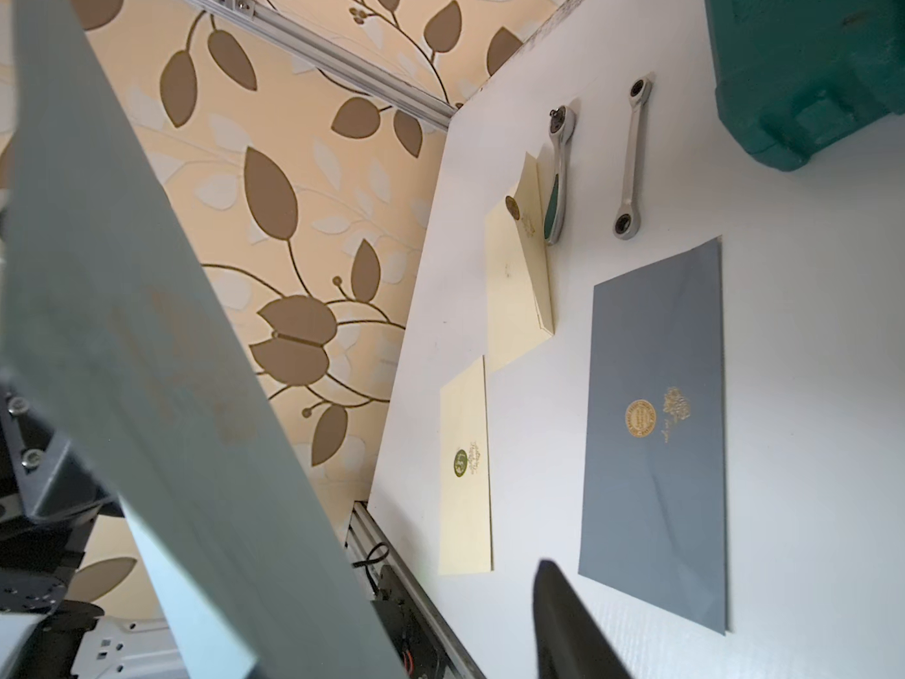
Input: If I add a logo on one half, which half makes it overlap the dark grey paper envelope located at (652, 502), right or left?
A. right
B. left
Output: A
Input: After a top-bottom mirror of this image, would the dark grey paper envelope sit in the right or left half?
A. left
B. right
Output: B
